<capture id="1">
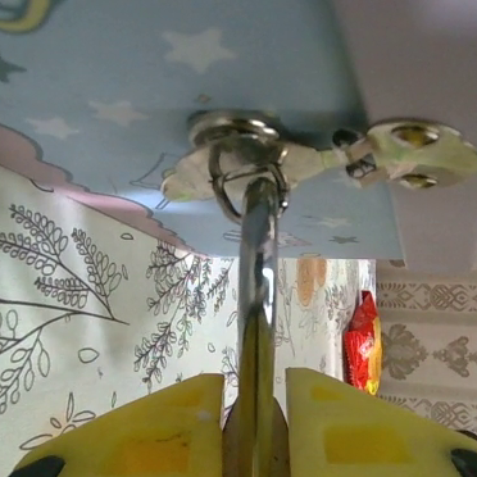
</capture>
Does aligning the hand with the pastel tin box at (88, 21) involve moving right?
Nope.

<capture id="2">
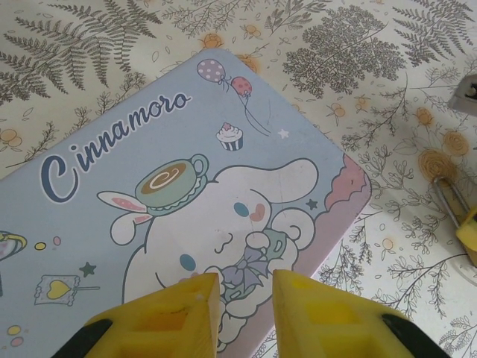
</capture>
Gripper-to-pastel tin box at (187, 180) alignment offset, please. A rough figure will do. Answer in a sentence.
Slide 3 cm to the left and 1 cm up.

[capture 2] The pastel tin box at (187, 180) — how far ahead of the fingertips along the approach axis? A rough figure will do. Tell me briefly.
6 cm ahead.

